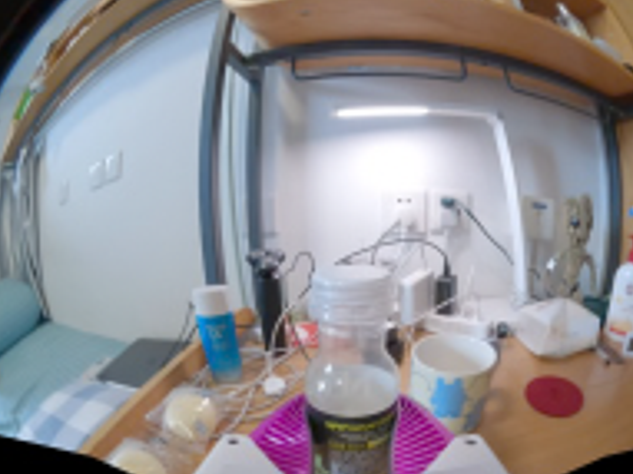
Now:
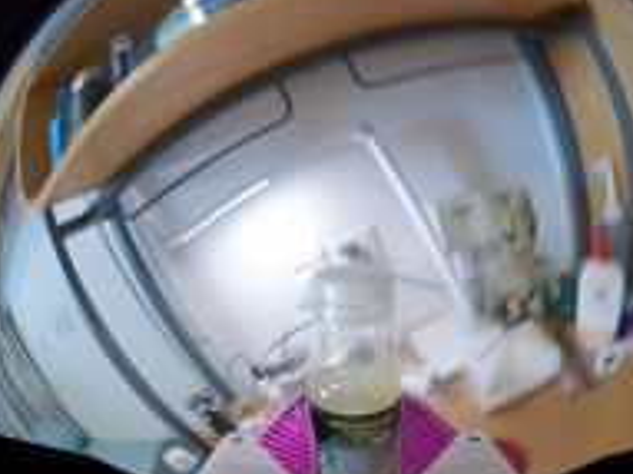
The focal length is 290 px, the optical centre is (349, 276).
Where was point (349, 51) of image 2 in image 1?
[509, 64]
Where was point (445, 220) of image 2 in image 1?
[525, 208]
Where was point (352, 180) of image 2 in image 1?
[468, 153]
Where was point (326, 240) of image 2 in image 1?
[432, 187]
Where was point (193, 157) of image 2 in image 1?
[353, 79]
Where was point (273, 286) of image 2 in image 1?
[370, 206]
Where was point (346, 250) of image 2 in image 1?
[445, 201]
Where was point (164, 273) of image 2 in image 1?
[270, 154]
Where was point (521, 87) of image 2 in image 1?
[593, 149]
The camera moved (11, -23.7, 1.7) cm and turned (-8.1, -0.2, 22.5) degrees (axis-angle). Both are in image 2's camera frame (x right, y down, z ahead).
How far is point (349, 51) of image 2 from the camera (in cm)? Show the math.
In image 1: (509, 64)
Lens distortion: too large to triangulate
Estimated depth: about 26.3 cm
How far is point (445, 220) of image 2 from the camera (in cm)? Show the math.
In image 1: (525, 208)
Lens distortion: too large to triangulate
Estimated depth: about 43.4 cm
